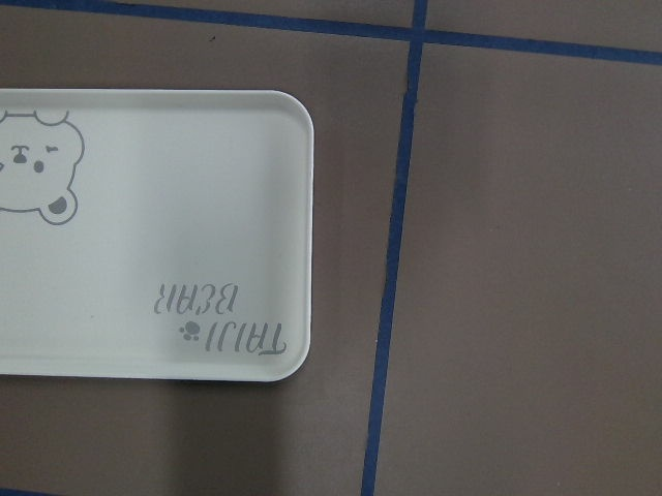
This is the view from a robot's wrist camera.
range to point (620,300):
37 cm
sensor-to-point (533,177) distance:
37 cm
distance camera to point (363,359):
38 cm
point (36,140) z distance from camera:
38 cm
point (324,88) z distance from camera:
37 cm
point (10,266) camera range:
38 cm
